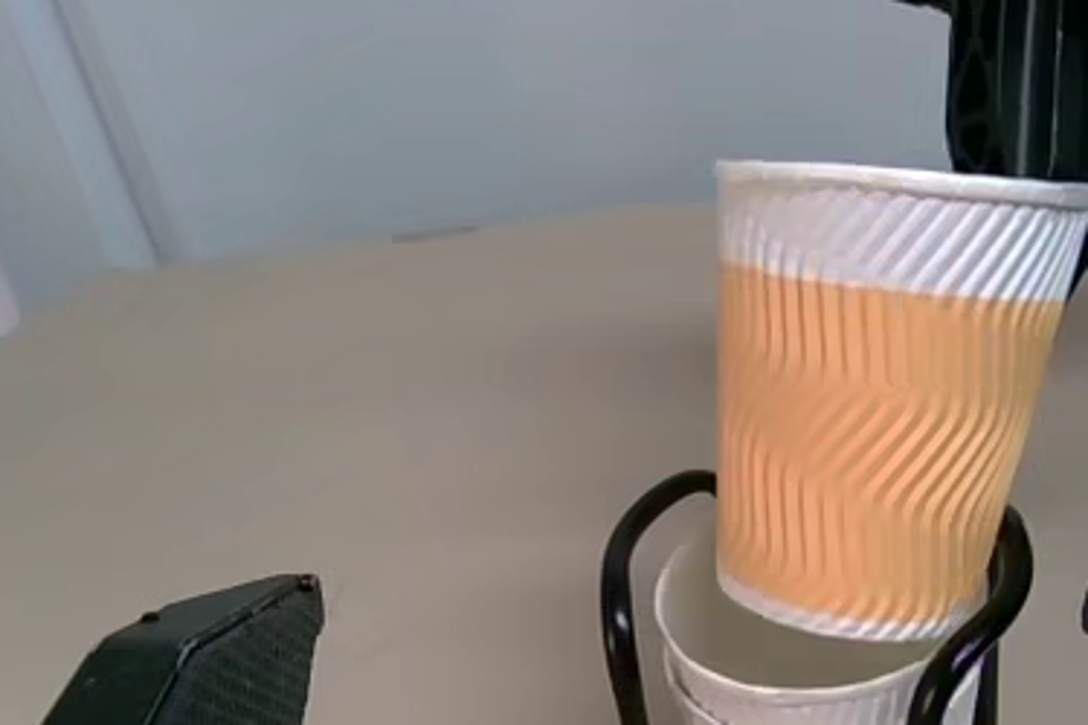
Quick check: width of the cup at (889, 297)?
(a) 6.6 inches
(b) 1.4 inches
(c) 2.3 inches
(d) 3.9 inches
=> c
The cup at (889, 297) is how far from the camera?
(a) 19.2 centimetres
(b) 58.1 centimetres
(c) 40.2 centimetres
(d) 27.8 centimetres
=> a
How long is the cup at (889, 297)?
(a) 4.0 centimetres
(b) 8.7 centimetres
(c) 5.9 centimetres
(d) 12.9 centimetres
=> b
